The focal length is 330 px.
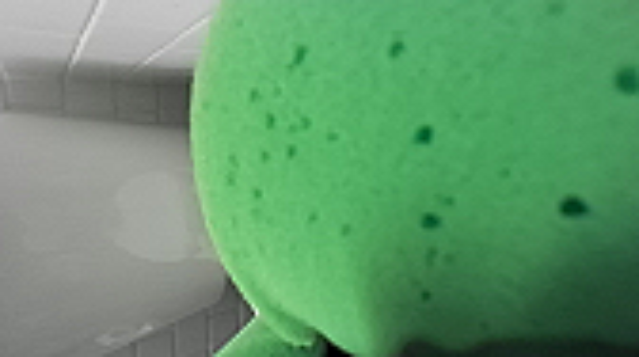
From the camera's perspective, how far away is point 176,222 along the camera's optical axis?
55.3 centimetres

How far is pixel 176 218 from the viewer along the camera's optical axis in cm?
55.3

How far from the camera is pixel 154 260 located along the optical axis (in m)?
0.530

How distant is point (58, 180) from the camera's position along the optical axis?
0.462 meters

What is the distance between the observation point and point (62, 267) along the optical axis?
18.05 inches

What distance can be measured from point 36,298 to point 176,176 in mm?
249

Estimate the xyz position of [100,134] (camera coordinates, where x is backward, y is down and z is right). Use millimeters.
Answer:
(-511, -72, -324)

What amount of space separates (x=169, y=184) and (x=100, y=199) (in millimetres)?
100

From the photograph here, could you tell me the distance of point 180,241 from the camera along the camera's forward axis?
21.88 inches

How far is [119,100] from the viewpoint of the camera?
64.7 cm

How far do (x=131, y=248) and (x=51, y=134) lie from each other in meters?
0.200

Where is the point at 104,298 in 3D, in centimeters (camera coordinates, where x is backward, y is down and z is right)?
(-49.2, 17.4, -30.6)

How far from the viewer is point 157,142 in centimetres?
56.1

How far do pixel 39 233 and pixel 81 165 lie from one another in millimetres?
106

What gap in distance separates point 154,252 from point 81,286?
10.3cm

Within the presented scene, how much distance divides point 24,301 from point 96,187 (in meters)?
0.171

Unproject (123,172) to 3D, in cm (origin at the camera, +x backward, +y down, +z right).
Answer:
(-51.3, -1.4, -29.0)

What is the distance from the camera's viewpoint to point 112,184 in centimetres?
50.0
